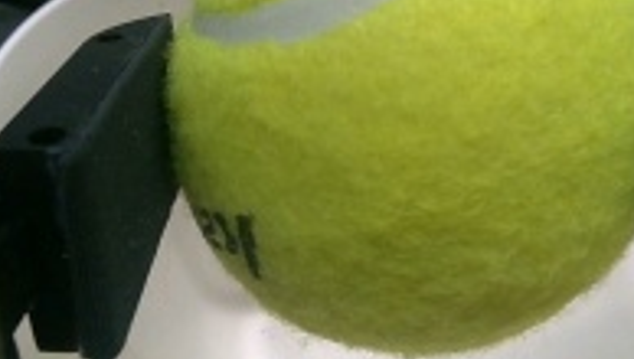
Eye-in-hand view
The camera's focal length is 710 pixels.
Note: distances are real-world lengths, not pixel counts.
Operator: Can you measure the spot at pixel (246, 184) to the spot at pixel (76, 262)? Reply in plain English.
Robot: Close to 0.022 m.
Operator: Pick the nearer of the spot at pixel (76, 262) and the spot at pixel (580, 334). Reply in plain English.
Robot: the spot at pixel (76, 262)
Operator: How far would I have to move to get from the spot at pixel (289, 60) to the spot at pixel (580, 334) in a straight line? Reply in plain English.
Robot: Close to 0.193 m.
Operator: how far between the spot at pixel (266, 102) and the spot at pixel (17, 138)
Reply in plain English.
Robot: Straight line: 0.028 m.
